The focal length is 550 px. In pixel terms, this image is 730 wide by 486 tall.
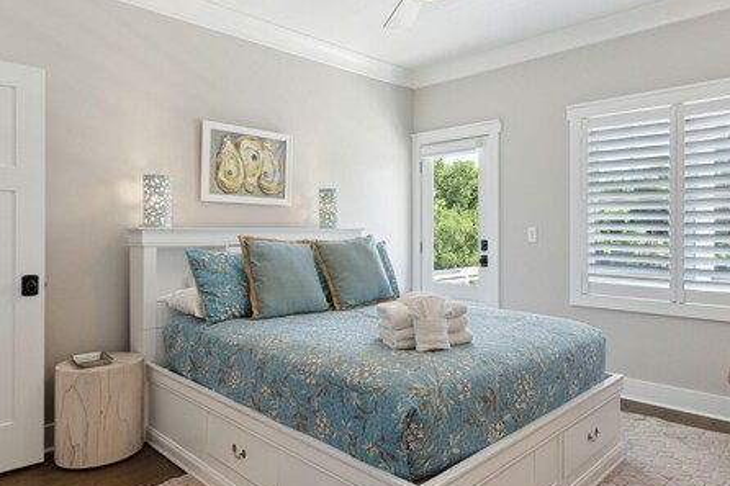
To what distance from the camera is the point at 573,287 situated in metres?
4.09

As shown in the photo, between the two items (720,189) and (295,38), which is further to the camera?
(295,38)

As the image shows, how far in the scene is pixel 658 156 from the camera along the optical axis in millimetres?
3604

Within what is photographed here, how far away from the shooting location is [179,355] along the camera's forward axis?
3167 mm

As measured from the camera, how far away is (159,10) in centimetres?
365

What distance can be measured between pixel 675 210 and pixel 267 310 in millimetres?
2690

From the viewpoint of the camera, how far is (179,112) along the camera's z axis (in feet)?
12.4

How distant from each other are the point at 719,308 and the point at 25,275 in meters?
4.00

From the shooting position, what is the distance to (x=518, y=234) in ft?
14.8

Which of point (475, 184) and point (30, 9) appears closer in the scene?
point (30, 9)

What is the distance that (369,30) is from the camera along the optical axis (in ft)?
13.8

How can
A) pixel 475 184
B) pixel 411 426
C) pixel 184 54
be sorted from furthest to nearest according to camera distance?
pixel 475 184, pixel 184 54, pixel 411 426

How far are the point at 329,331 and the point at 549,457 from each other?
1.14 m

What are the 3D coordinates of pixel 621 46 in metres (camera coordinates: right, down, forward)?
(1.85, -1.42, 3.81)

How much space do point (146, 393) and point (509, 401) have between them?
2.16m

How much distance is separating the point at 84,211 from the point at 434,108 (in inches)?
121

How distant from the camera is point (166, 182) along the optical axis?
138 inches

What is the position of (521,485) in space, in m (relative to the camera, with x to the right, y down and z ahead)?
(0.62, 0.96, 2.17)

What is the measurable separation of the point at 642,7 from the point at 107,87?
351 centimetres

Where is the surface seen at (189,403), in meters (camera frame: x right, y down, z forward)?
(-0.88, 0.81, 2.95)

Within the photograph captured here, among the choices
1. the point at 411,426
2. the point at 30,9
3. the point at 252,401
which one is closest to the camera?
the point at 411,426

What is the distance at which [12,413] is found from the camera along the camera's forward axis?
9.82 feet

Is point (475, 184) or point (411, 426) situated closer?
point (411, 426)
